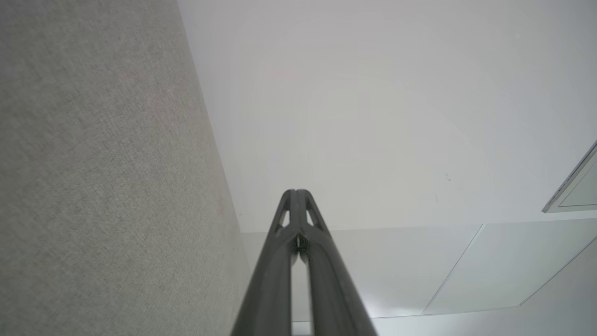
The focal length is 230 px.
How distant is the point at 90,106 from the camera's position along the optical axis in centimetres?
15.7

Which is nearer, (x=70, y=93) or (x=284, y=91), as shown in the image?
(x=70, y=93)

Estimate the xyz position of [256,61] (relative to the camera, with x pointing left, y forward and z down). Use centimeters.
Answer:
(6.3, 36.4, -15.6)

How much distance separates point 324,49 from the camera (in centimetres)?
34.9

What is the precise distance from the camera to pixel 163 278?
0.747ft

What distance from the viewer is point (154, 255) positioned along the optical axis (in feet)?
0.707

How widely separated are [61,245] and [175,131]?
0.154m

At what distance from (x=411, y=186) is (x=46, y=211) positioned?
1.727ft

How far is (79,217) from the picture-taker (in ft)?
0.485

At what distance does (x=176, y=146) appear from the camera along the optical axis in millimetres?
265

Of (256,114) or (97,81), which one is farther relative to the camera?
(256,114)

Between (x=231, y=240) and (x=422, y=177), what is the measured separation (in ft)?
1.338

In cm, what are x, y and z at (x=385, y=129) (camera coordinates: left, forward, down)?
(-16.0, 40.9, -5.5)

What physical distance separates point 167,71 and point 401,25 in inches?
12.75

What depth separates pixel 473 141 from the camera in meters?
0.420

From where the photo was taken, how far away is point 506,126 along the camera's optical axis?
41.4 centimetres

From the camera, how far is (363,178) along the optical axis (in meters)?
0.466

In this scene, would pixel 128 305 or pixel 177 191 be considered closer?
pixel 128 305

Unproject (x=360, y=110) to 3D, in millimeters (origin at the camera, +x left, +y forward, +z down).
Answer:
(-110, 392, -84)

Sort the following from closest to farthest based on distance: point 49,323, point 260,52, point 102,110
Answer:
point 49,323 < point 102,110 < point 260,52

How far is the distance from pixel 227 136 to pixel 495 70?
0.470 metres

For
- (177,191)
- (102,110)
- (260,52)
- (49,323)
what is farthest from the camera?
(260,52)

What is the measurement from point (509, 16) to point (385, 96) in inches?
9.60
